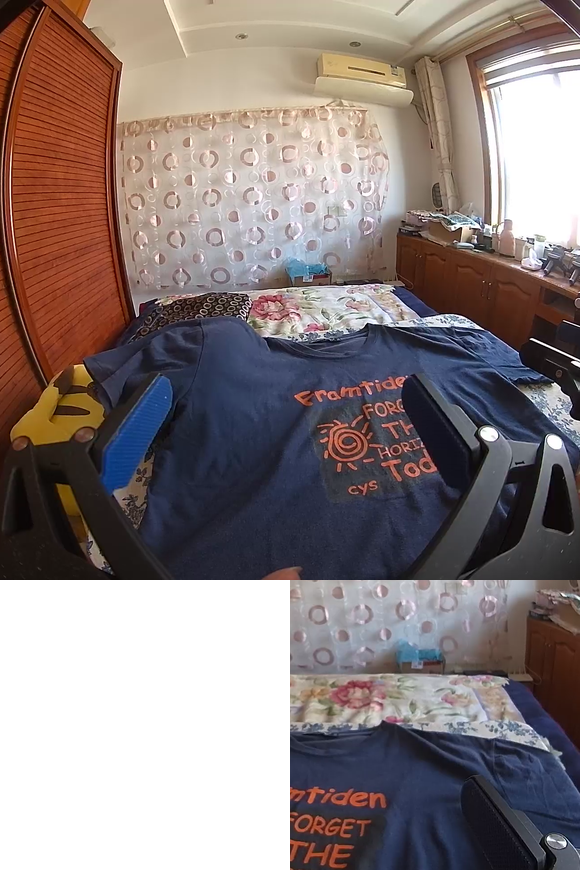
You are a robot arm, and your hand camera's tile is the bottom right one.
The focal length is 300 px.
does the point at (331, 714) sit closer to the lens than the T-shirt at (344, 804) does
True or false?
False.
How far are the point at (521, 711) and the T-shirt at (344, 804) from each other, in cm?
About 102.6 cm.
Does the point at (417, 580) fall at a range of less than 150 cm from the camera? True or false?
False.
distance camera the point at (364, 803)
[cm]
About 33.4 cm.
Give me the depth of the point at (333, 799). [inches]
About 13.1 in.
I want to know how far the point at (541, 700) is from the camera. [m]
About 2.130 m.
